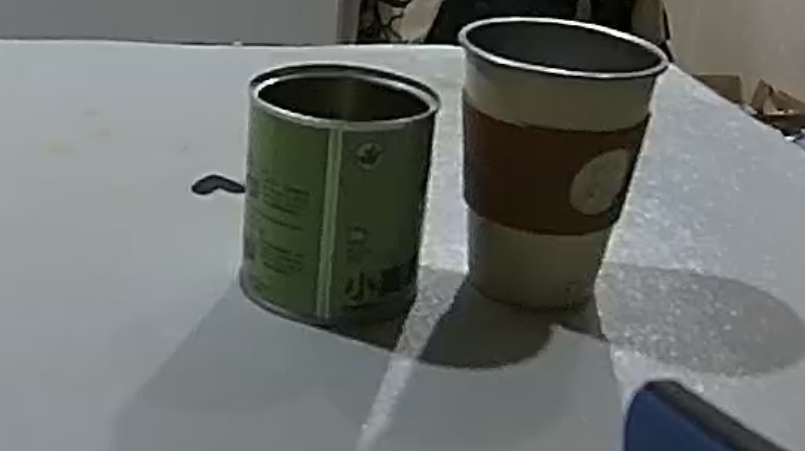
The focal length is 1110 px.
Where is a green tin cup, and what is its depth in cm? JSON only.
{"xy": [339, 149], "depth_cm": 39.2}
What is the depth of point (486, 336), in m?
0.412
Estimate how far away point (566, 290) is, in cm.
43.1
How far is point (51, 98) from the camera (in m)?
0.650
